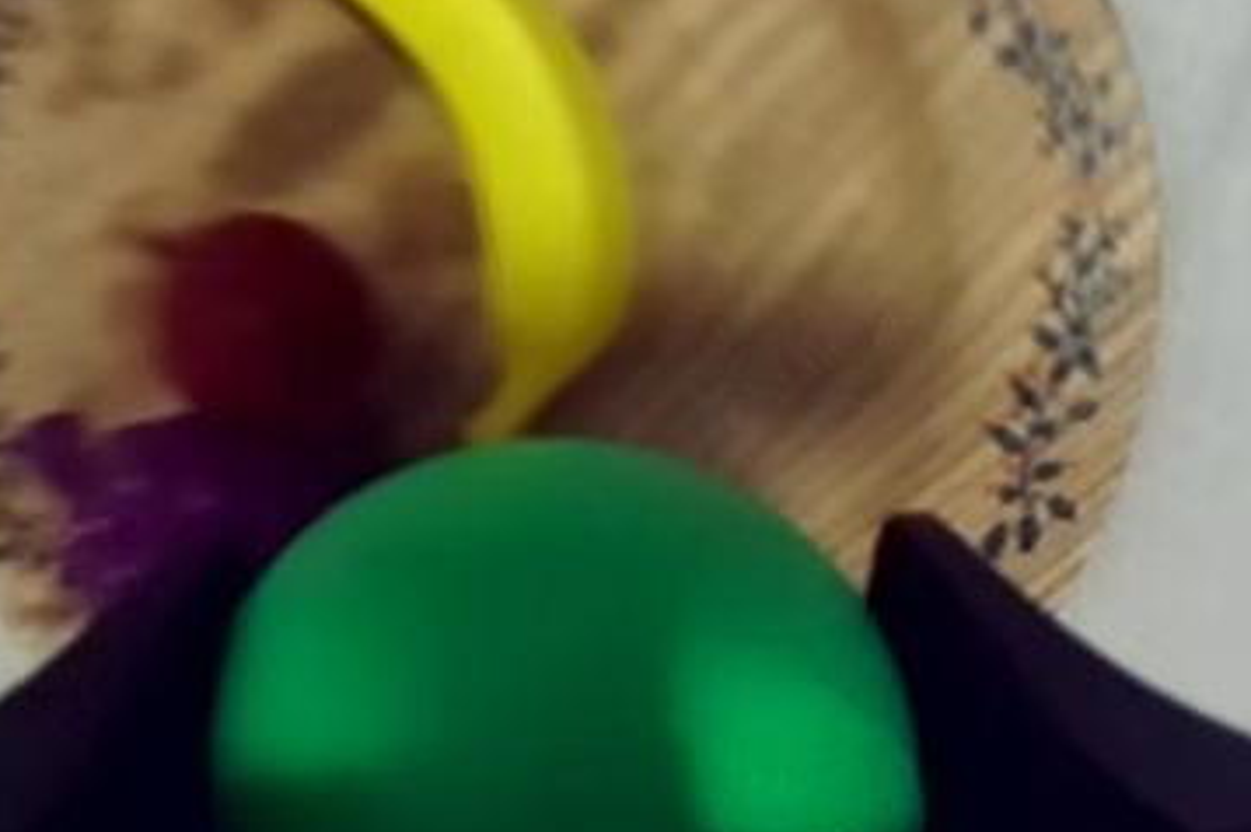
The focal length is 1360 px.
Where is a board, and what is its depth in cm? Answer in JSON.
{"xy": [857, 141], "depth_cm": 31.3}
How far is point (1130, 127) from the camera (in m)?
0.29
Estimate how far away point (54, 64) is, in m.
0.34
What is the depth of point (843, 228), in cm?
31.6
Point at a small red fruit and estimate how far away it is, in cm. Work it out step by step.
Position in the image: (267, 312)
Endpoints: (150, 316), (373, 329)
Apparent size = √((373 − 150)² + (329 − 316)²) = 223 px
Physical size ≈ 5.2 cm
Depth = focal length × physical size / apparent size = 1360 × 5.2 / 223 = 31.7 cm
